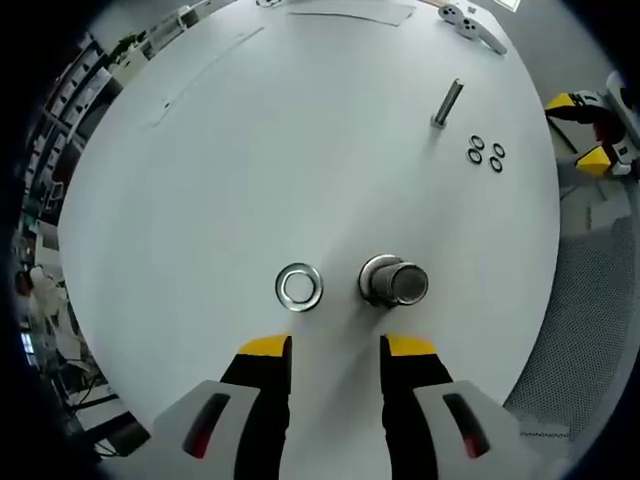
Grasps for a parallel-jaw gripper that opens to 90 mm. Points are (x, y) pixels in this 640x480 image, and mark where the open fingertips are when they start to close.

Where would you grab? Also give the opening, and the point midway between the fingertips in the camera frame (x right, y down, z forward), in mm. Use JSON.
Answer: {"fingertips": [[389, 317], [396, 248]], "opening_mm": 40, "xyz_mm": [34, 22, 114]}

